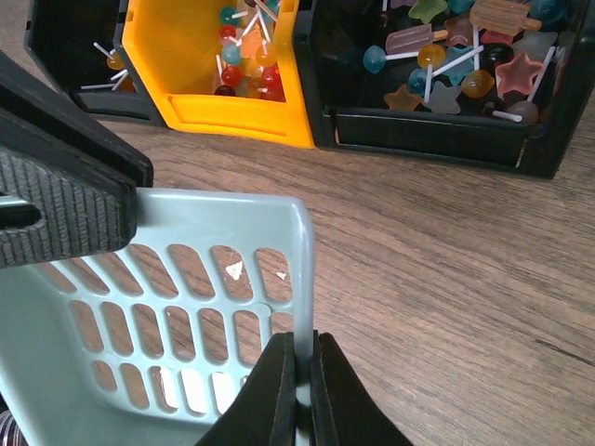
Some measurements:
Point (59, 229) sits 0.069 metres from the camera.
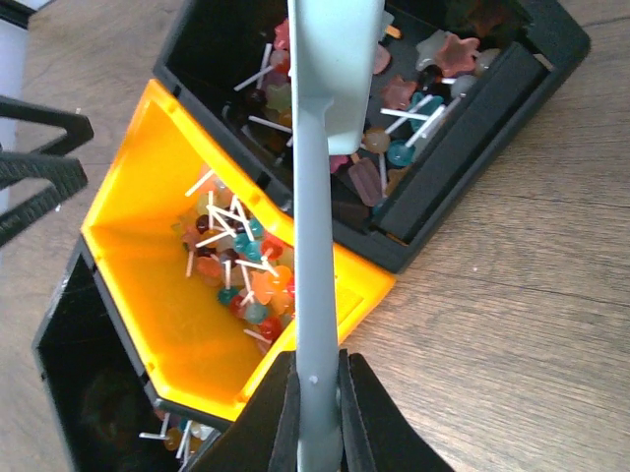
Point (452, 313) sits 0.194 metres from the camera.
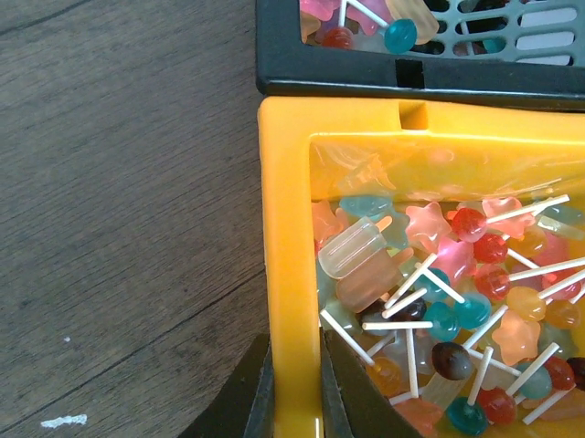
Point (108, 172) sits 0.142 metres from the camera.
